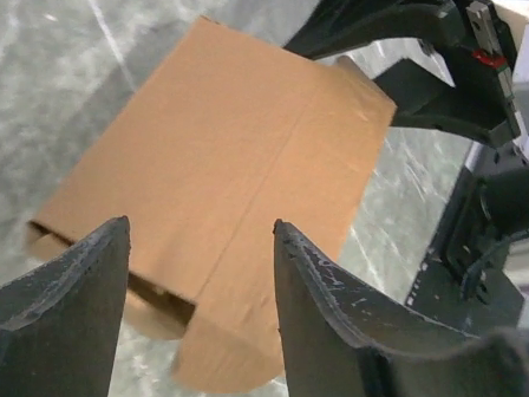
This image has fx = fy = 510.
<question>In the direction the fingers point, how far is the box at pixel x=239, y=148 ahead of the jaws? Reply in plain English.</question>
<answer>11.1 cm along the approach axis.</answer>
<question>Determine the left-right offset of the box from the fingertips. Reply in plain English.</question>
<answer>1.5 cm to the right or so.</answer>
